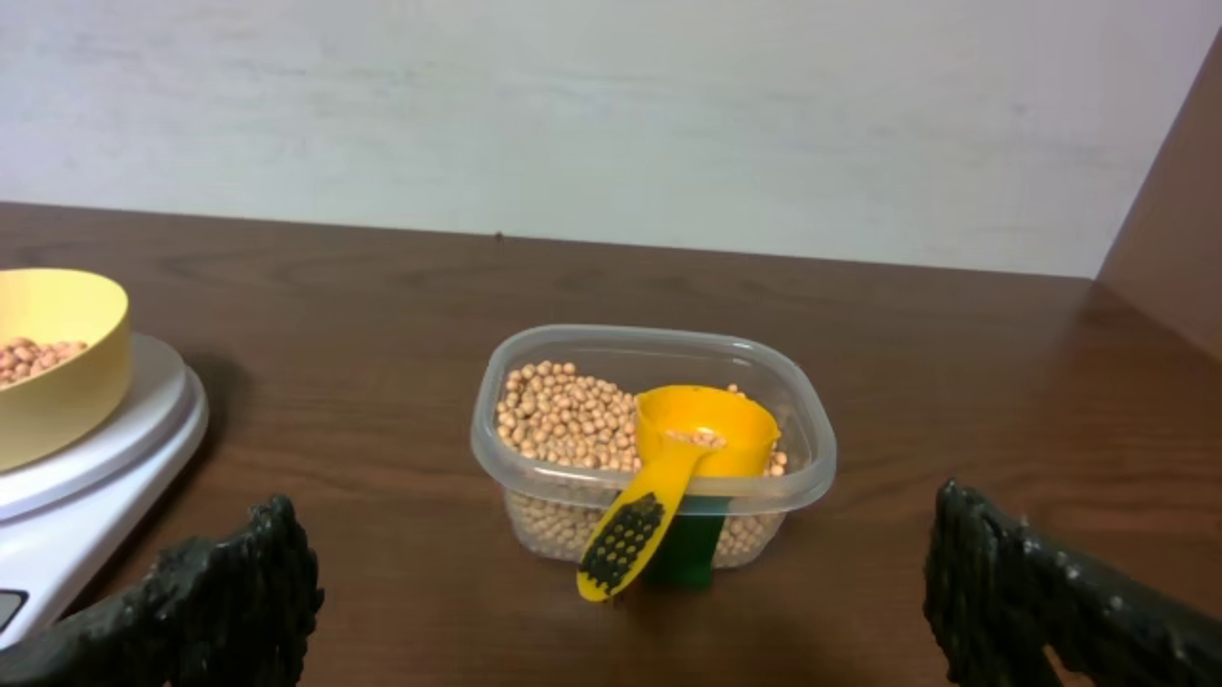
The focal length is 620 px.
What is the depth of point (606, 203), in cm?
59.6
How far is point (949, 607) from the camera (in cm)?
8.5
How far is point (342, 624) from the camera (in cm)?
25.3
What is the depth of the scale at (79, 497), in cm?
25.2
